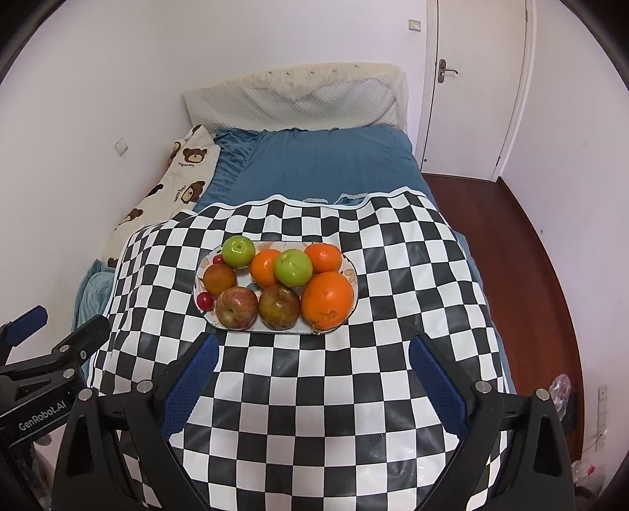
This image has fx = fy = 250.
(1) To pick up the brownish apple at (278,307), how wide is it across in centimetres?
Solution: 5.9 cm.
(2) the flowered white plate or the brownish apple at (278,307) nearer to camera
Solution: The brownish apple.
(3) how far is it the flowered white plate at (204,264) to the black-and-white checkered cloth at (314,393)
Report lengths in centimetres.
Solution: 26.8 cm.
(4) What is the depth value of the red apple at (236,307) in centimetres?
Solution: 31.8 cm.
